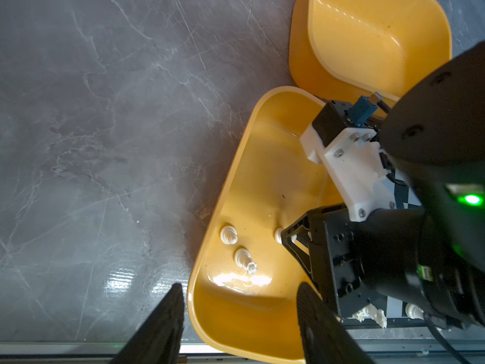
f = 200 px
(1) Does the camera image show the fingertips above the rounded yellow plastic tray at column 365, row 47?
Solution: No.
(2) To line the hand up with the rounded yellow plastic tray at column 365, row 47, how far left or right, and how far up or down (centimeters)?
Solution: Right: 20.5 centimetres / up: 11.7 centimetres.
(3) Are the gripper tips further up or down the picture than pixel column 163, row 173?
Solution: Down.
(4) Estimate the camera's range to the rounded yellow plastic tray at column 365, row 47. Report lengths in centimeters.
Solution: 33.0 centimetres.
